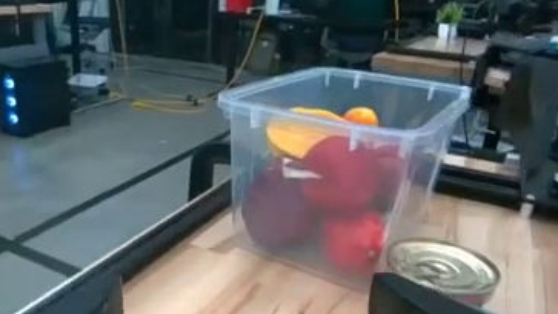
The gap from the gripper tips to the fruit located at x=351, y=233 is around 328 mm.
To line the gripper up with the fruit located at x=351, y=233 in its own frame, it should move 108 mm to the right and 107 mm down.
